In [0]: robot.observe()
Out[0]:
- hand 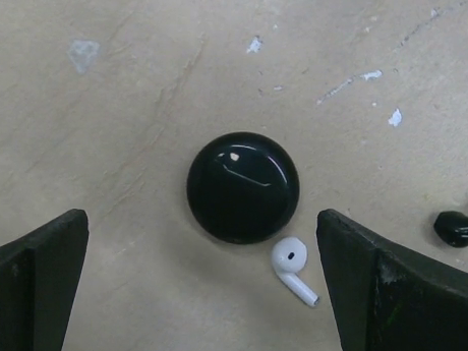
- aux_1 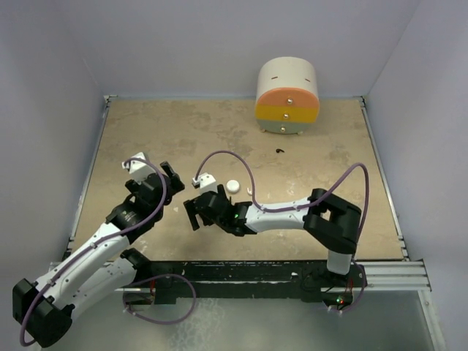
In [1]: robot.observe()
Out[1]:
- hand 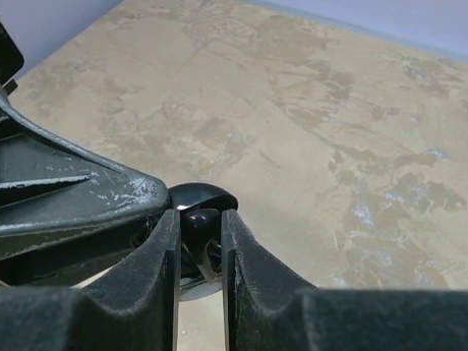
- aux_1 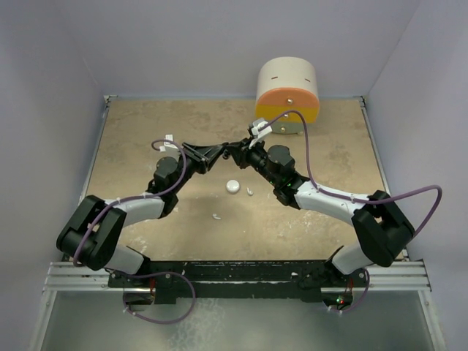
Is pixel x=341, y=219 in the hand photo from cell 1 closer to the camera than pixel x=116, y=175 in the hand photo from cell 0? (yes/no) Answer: no
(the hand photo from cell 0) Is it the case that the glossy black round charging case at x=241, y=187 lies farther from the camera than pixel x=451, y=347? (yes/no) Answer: yes
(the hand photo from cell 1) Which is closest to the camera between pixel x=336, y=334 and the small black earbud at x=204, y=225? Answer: pixel x=336, y=334
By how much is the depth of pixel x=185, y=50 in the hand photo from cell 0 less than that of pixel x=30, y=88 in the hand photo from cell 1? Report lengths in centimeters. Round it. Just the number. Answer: 39
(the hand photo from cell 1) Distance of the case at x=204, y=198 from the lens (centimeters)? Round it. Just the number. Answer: 15
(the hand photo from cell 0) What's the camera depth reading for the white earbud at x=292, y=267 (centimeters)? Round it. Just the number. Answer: 18
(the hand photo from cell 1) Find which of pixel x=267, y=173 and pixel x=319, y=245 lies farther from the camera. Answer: pixel x=267, y=173
